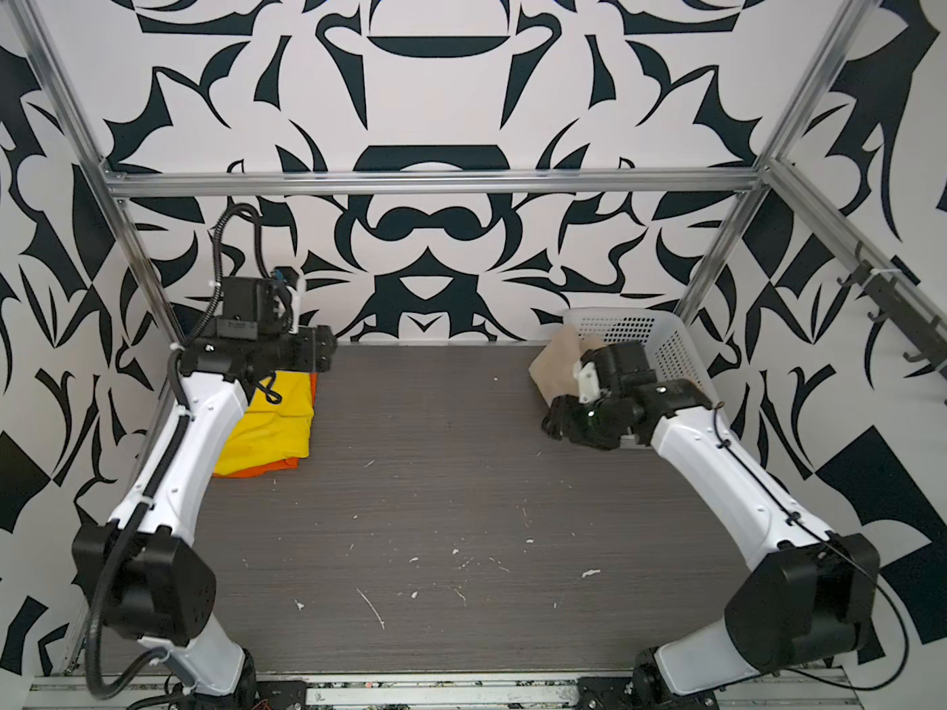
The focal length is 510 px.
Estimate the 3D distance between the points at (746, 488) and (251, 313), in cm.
56.0
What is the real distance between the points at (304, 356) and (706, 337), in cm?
90.4
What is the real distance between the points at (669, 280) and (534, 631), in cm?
82.1
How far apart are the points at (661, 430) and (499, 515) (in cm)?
43.8
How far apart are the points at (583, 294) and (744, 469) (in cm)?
74.8
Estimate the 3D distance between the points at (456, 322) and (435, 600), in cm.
65.1
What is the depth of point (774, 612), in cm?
43.6
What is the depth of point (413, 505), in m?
0.97
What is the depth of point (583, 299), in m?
1.20
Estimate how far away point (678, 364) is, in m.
1.13
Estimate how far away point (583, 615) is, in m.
0.85
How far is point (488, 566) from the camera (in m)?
0.90
